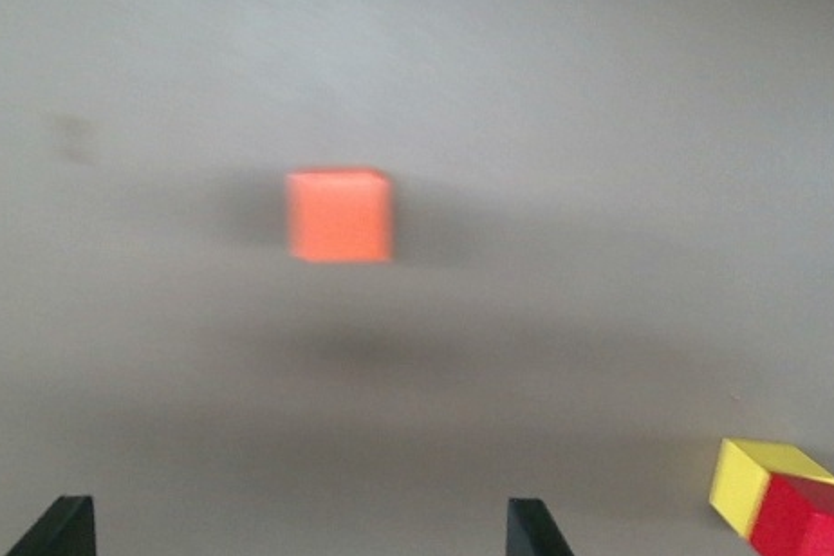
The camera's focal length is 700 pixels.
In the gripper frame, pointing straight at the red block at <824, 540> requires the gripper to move down.
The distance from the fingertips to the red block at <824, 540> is 0.37 metres.
